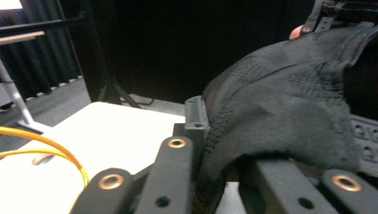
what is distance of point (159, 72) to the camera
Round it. Approximately 1.5 metres.
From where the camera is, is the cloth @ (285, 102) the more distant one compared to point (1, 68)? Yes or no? No.
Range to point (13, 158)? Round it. Approximately 0.4 metres.
